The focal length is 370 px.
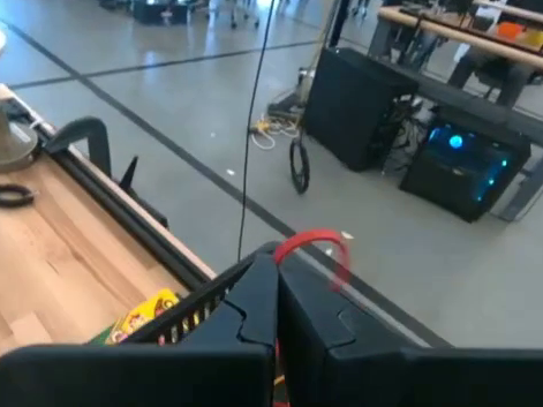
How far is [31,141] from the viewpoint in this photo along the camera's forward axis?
0.51m

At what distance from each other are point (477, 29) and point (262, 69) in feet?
6.14

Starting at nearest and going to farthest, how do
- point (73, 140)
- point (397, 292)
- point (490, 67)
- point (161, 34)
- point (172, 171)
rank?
point (73, 140) < point (397, 292) < point (172, 171) < point (490, 67) < point (161, 34)

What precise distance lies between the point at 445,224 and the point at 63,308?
2.08 m

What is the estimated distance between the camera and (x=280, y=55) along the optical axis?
388.5cm

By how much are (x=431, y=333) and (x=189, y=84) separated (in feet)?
7.83

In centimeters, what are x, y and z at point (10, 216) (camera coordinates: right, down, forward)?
(-31.6, 1.5, 42.8)

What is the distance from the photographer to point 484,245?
2011mm

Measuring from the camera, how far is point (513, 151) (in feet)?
6.46

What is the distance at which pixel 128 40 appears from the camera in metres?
3.43

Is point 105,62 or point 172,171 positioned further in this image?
point 105,62

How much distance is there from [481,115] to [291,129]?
112.5cm

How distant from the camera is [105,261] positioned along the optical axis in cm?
40.9

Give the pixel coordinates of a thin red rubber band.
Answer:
(316, 247)

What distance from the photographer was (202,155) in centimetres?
215.0

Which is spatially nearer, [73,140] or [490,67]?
[73,140]

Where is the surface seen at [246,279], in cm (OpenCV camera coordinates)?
(-0.6, 1.8, 8.7)

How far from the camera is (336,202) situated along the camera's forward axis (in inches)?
80.71
